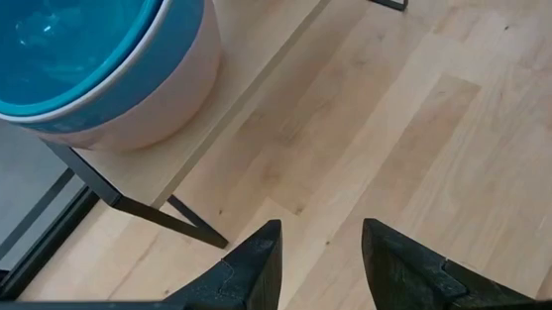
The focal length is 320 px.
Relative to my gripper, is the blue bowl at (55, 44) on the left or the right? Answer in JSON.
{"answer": "left"}

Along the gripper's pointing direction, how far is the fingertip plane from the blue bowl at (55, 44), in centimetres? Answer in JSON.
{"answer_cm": 15.2}

